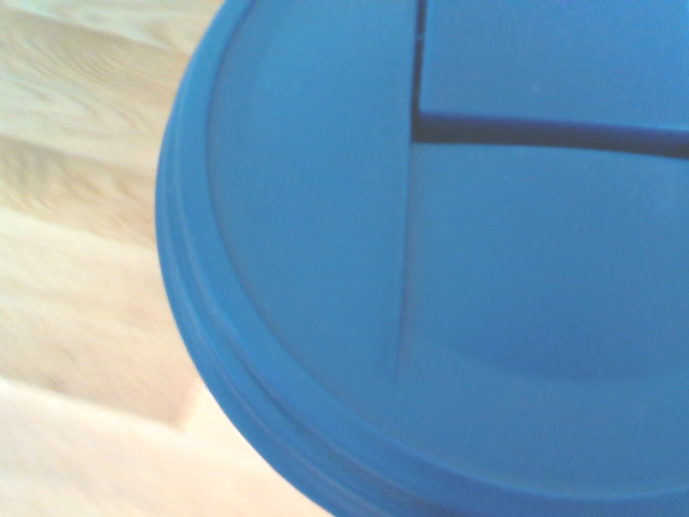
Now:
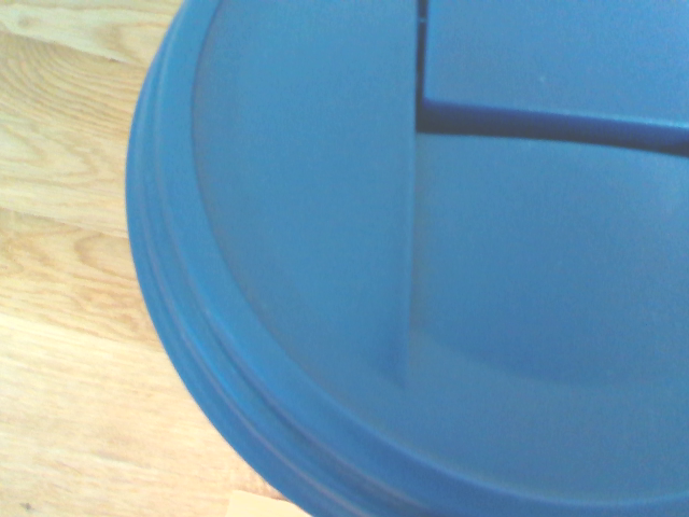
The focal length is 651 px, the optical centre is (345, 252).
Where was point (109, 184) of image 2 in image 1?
[145, 139]
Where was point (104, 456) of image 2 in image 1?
[125, 327]
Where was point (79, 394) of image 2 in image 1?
[110, 284]
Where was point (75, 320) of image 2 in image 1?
[112, 233]
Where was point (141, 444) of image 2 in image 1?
[152, 321]
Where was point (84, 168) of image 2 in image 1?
[128, 126]
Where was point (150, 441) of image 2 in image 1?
[158, 320]
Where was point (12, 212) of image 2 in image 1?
[73, 154]
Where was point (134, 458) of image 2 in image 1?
[145, 330]
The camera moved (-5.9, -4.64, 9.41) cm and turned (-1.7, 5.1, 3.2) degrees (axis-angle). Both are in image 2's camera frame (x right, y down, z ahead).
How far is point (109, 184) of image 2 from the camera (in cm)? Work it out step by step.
Match in image 1: (145, 139)
Lens distortion: small
With the camera's turn undone = (145, 139) rotated by (1.7, -5.1, -3.2) degrees = (71, 128)
Parallax in y = 128 - 184 = -56 px
Pixels from centre = 128 - 252 = -124 px
Depth = (focal length * move down - pixels from centre * move ahead) / parallax = (651 * (-4.64) - (-124) * 9.41) / (-56) = (-3020.64 - (-1166.84)) / (-56) = -1853.8 / (-56) = 33.1 cm
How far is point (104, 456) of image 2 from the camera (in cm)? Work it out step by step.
Match in image 1: (125, 327)
Lens distortion: small
With the camera's turn undone = (125, 327) rotated by (1.7, -5.1, -3.2) degrees = (63, 324)
Parallax in y = 324 - 456 = -132 px
Pixels from centre = 324 - 252 = 72 px
Depth = (focal length * move down - pixels from centre * move ahead) / parallax = (651 * (-4.64) - 72 * 9.41) / (-132) = (-3020.64 - 677.52) / (-132) = -3698.16 / (-132) = 28.0 cm
